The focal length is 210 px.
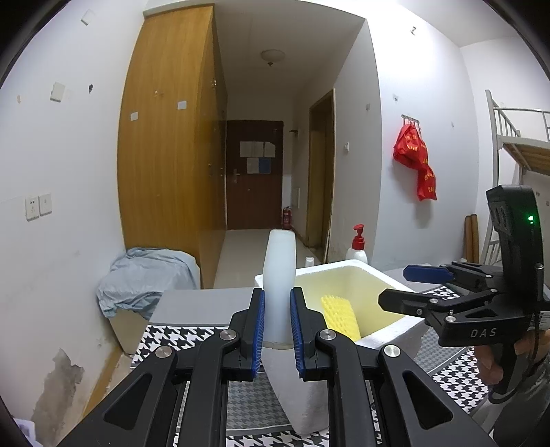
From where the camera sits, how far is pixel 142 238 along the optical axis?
128.5 centimetres

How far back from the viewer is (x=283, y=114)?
11.296ft

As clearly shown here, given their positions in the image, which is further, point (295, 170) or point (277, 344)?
point (295, 170)

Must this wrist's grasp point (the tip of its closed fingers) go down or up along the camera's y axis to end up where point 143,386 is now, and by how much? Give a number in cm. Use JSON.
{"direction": "down", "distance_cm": 1.7}

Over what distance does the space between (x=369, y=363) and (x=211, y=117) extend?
2158 mm

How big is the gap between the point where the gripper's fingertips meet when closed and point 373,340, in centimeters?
10.4

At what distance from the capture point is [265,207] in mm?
3938

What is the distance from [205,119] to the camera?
144.6 centimetres

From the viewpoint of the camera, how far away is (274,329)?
11.2 cm

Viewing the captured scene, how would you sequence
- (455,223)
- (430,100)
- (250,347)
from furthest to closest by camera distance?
1. (455,223)
2. (430,100)
3. (250,347)

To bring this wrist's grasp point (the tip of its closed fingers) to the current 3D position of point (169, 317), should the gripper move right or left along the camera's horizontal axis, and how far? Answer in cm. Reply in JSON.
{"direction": "left", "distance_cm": 23.8}

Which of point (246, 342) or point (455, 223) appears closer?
point (246, 342)

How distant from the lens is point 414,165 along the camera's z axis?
1.27 metres

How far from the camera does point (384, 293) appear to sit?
0.15 meters

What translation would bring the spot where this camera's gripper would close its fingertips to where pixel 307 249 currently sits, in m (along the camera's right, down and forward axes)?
(0.446, 0.113, 2.873)

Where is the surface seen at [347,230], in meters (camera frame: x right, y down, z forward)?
(0.655, -0.082, 1.896)

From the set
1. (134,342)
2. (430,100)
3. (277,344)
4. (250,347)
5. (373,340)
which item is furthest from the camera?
(430,100)

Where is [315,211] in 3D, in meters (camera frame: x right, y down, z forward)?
(0.539, -0.384, 2.923)

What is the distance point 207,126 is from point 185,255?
113.8 cm

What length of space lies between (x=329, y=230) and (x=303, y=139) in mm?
1615

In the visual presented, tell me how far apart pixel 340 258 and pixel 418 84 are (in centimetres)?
186.8

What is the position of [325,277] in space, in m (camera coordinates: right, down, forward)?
(0.073, 0.056, 0.307)

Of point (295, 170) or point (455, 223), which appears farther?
point (295, 170)

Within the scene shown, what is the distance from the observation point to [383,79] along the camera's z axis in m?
1.10

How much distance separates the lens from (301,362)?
0.07m

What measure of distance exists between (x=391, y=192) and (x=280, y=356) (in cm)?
151.4

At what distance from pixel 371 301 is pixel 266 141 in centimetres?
380.3
